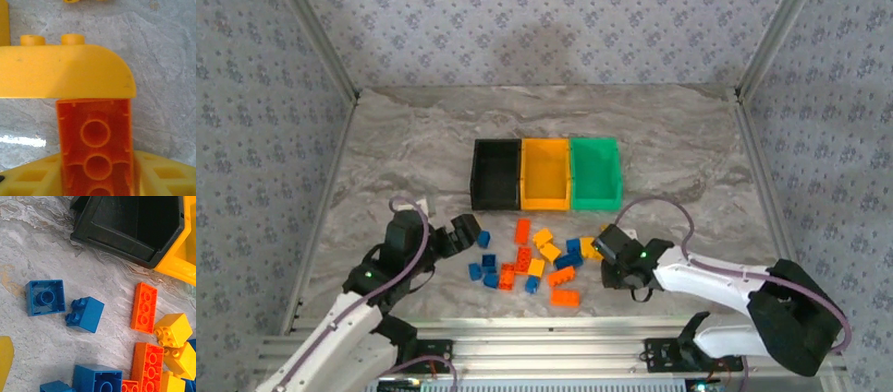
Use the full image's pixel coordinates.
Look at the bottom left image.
[request] Whether the black bin @ x=144, y=204 is to the gripper's right. Write 1 for yes and 0 for no.
[reply] 1
[request] How far is the black bin @ x=144, y=204 in front of your fingers, counting only the gripper's forward direction?
[reply] 250 mm
